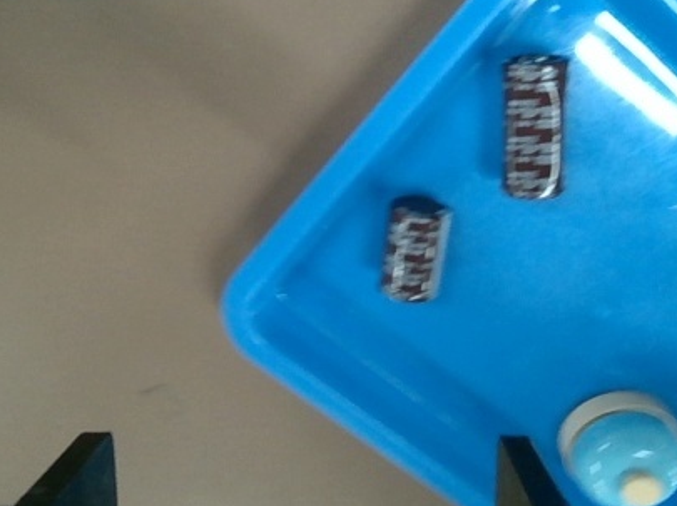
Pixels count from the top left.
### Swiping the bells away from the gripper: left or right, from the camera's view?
right

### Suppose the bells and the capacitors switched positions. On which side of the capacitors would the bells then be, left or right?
left

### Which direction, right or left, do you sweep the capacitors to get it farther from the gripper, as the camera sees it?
right

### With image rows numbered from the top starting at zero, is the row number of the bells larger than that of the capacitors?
yes

